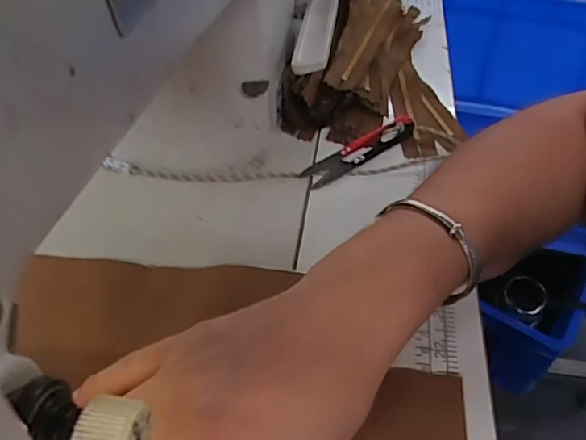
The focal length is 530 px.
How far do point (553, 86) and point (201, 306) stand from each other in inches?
31.11

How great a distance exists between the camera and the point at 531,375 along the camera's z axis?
79.5cm

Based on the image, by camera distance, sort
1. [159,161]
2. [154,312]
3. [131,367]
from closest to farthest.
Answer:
[131,367] → [154,312] → [159,161]

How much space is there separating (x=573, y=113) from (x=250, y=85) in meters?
0.20

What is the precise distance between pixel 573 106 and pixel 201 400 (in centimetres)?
28.0

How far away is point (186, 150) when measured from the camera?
1.182 ft

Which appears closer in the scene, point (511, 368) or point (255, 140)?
point (255, 140)

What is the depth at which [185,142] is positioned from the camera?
356 millimetres

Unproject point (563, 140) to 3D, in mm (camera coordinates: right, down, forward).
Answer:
(162, -48, 302)

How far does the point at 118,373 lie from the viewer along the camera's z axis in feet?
0.79

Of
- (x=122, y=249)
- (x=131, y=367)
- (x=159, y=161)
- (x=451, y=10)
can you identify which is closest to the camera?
(x=131, y=367)

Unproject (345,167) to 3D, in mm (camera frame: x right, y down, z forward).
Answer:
(38, -38, 382)

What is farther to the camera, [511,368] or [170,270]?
[511,368]

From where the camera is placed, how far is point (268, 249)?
0.33 m

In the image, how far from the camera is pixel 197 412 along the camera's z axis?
19.6cm

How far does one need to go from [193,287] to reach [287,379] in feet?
0.41

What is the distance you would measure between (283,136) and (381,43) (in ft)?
0.48

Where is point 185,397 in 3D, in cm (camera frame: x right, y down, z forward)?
(-4.0, 6.6, 20.2)

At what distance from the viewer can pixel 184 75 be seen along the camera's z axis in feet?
1.04

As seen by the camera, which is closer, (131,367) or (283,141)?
(131,367)

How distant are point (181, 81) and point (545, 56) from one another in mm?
695

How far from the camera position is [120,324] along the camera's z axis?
0.958 feet

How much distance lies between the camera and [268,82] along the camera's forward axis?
34.1 cm
